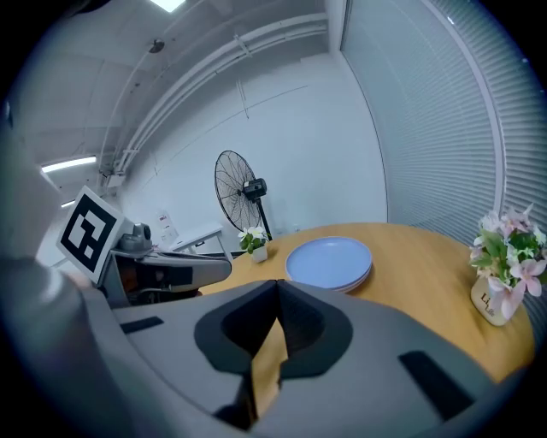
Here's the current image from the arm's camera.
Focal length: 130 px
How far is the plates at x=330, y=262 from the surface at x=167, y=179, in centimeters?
319
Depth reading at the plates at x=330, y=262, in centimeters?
38
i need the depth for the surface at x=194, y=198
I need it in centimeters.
212
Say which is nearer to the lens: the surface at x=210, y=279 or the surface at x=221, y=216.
surface at x=210, y=279
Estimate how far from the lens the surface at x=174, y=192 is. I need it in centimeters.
223
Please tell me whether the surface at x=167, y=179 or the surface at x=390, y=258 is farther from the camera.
surface at x=167, y=179
